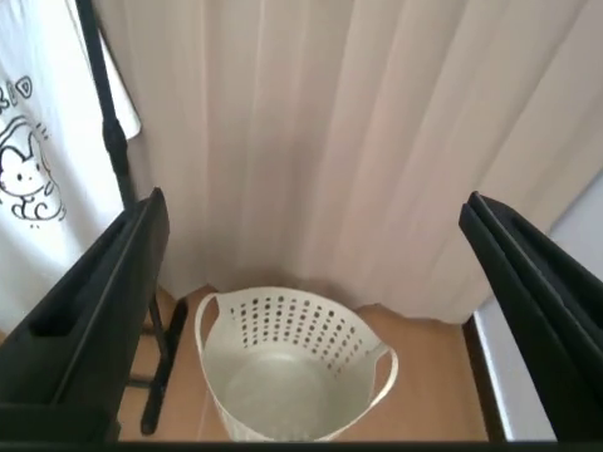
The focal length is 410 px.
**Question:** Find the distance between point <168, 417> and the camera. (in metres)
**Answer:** 1.018 m

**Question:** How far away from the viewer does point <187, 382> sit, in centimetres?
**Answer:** 108.4 cm

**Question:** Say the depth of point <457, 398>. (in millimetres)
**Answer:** 1169 mm

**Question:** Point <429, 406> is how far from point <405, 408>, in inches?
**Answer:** 2.9 in

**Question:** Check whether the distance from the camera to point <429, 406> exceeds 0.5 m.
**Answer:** yep

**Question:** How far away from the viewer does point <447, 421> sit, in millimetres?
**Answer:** 1121 mm

